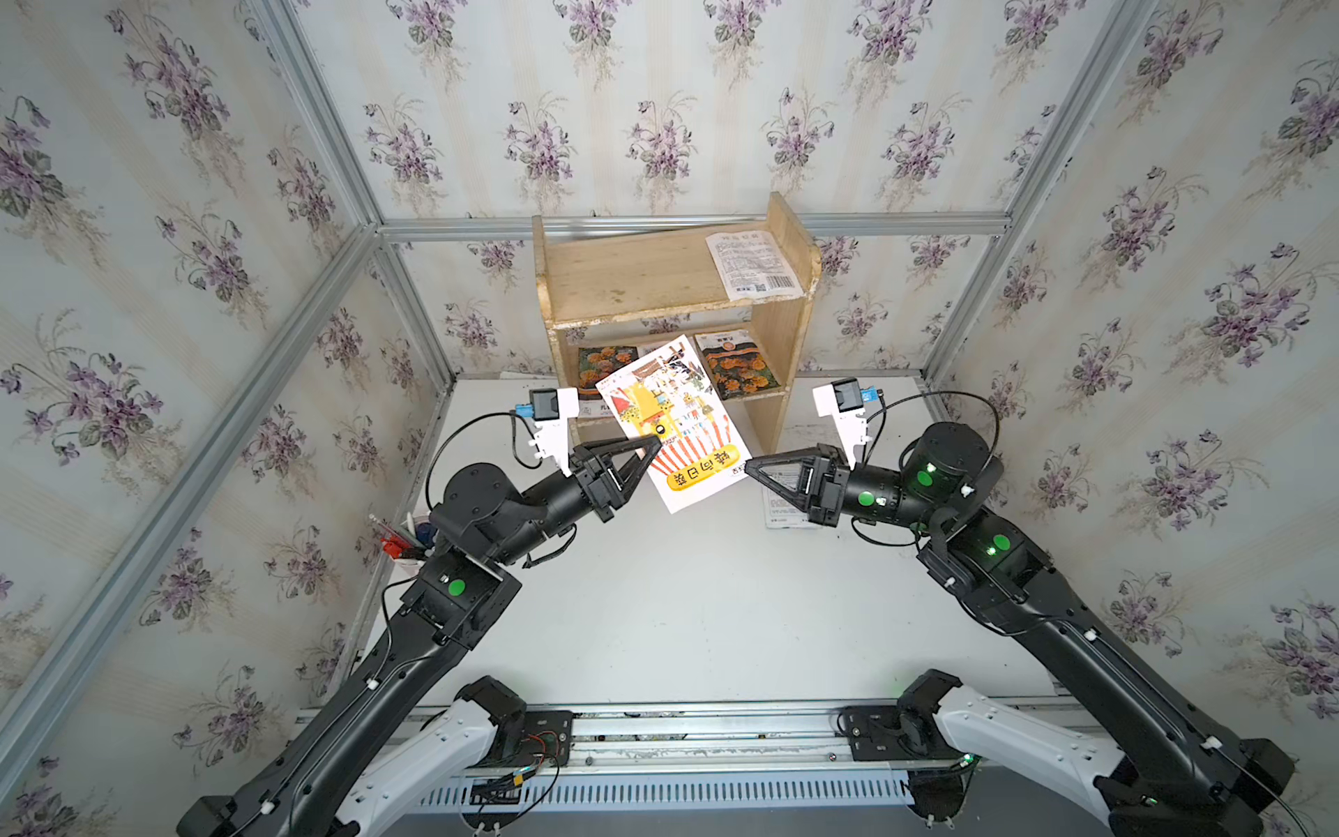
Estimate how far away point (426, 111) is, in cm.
82.9
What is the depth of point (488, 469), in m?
0.459
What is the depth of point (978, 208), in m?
0.972
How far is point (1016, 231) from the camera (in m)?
0.963
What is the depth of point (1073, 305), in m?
0.884
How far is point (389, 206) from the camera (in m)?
0.936
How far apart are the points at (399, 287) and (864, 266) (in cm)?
96.0
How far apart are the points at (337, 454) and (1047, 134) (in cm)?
133.3
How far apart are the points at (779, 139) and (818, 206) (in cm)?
14.7
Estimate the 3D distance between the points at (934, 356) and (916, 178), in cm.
45.2
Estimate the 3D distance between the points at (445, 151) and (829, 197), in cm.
69.0
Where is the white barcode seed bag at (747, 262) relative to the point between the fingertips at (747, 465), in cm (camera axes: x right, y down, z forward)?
3.2, -29.3, 21.7
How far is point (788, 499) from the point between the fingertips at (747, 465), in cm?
5.8
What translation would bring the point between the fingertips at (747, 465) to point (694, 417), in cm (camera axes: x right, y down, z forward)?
-5.8, -5.3, -0.4
